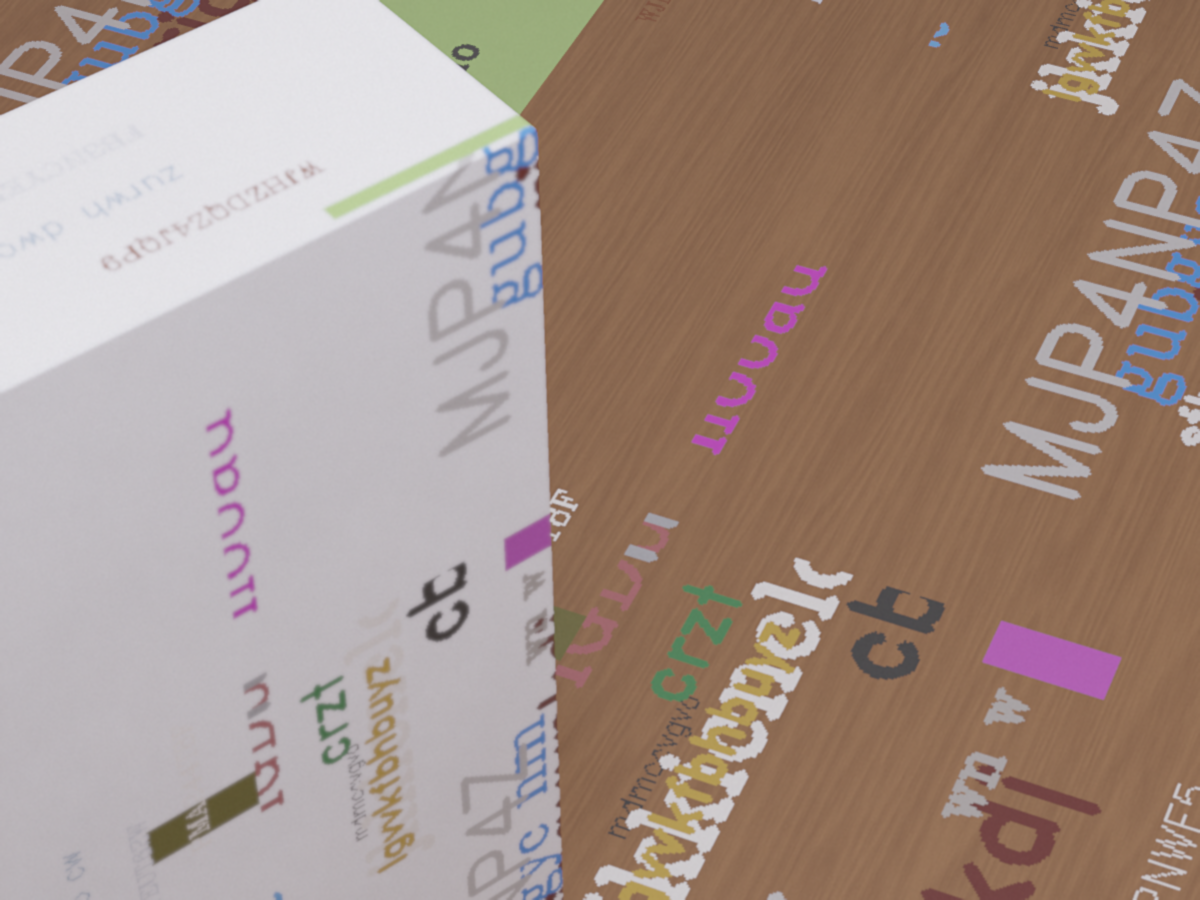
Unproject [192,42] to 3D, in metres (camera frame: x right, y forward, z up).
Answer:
(-0.066, 0.487, 0.066)

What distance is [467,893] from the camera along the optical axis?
1.922 feet

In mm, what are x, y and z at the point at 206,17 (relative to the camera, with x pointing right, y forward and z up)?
(-127, 974, 140)

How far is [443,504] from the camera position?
1.675ft

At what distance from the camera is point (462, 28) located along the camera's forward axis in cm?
96.8

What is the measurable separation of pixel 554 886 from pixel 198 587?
150 millimetres

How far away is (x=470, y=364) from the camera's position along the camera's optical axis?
494mm

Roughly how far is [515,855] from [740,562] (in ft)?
0.73

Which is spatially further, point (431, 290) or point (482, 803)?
point (482, 803)

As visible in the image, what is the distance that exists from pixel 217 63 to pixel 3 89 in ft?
1.59

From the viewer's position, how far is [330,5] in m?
0.49

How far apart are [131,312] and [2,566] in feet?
0.14

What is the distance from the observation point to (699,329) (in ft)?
2.83

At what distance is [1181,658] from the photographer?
77.2cm

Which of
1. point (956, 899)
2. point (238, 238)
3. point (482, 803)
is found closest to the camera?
point (238, 238)

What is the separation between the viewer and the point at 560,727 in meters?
0.76

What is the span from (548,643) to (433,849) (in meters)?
0.05

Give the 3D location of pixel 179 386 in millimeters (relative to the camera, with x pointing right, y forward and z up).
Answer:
(-63, 453, 10)

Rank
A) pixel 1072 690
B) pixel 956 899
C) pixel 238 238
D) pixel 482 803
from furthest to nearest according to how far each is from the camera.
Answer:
pixel 1072 690
pixel 956 899
pixel 482 803
pixel 238 238

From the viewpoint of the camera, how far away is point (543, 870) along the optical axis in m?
0.60

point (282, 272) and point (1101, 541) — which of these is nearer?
point (282, 272)

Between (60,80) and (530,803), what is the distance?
0.44 metres
